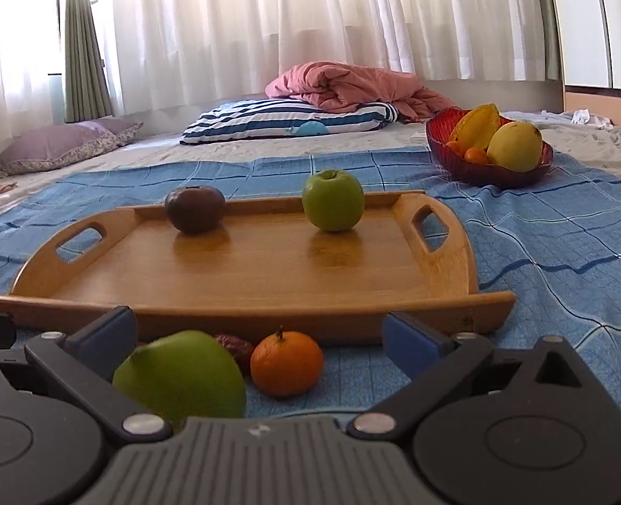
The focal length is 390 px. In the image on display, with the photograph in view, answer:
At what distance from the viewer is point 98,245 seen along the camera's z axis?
366 millimetres

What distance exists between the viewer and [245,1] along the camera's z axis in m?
1.524

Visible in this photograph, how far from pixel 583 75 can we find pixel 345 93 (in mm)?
1053

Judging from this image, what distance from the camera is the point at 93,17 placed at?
1.442 metres

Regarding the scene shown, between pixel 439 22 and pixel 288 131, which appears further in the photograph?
pixel 439 22

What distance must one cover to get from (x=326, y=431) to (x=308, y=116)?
4.013ft

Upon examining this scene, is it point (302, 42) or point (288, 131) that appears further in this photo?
point (302, 42)

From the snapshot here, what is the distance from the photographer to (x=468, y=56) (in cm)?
156.0

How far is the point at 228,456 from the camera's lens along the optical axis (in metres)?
0.052

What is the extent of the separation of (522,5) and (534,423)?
6.830 feet

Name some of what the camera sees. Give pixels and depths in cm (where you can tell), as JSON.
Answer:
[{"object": "large green fruit", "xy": [181, 381], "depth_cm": 12.6}, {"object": "red bowl", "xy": [441, 142]}, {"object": "yellow star fruit", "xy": [476, 126], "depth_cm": 57.1}, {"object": "mandarin", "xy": [287, 363], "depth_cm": 18.9}, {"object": "yellow pear-like fruit", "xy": [516, 145], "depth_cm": 49.2}, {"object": "dark red date", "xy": [237, 350]}]

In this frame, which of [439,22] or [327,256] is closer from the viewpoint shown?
[327,256]

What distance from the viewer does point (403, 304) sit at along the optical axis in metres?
0.219

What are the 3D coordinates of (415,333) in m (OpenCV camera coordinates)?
(0.030, 0.023, 0.107)

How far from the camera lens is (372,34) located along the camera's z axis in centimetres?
159.0

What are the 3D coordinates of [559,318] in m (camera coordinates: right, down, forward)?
(0.163, 0.046, 0.219)

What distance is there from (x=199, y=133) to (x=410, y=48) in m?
1.023

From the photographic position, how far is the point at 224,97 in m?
1.695
